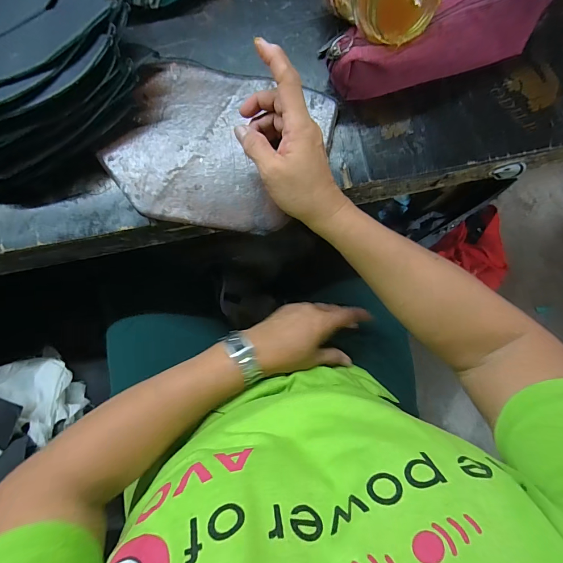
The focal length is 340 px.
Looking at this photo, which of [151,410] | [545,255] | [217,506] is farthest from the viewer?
[545,255]

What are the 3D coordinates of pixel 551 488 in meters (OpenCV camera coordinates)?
(0.168, 0.129, 0.212)

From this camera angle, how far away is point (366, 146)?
373 mm

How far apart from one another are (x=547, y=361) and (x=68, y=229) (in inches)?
19.09

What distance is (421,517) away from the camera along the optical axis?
0.615ft

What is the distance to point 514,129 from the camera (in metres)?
0.368

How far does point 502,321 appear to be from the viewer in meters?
0.292

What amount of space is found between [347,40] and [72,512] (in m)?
0.471

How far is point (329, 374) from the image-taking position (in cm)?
39.2

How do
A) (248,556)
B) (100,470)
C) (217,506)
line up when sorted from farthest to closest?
(100,470) > (217,506) > (248,556)

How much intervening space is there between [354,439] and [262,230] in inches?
8.25

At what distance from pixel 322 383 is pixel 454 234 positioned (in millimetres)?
691

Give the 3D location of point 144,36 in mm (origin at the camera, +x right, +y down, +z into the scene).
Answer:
(-161, -289, 395)

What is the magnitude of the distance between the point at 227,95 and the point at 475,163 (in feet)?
0.929

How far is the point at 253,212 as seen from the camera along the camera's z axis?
0.357m

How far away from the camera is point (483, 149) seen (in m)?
0.367

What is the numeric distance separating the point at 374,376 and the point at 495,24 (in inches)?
15.91

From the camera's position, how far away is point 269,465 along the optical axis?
8.84 inches

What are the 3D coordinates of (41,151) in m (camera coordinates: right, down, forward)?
(-0.249, -0.135, 0.356)

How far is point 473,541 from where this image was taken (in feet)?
0.560

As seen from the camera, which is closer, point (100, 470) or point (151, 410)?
point (100, 470)

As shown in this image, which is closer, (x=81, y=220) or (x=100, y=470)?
(x=100, y=470)
